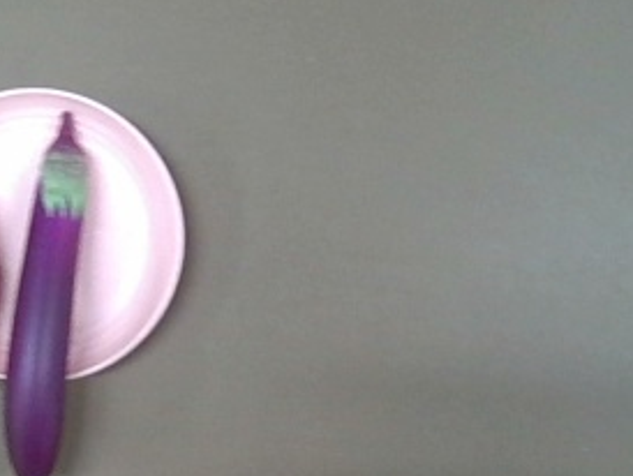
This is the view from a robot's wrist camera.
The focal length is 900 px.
Which one is more distant from the lens: the spot at pixel x=620, y=387 or the spot at pixel x=42, y=276? -> The spot at pixel x=620, y=387
How far off is the spot at pixel x=463, y=88 from whoever took this picture? -> 67 cm
Camera distance of the spot at pixel x=19, y=93? -> 59 cm
Could you work out the distance between the spot at pixel x=463, y=88 and the spot at pixel x=532, y=79? -> 5 cm
How far does the spot at pixel x=532, y=79 lie from the point of view of this shot? -> 68 cm
The spot at pixel x=465, y=155 — depth? -> 67 cm
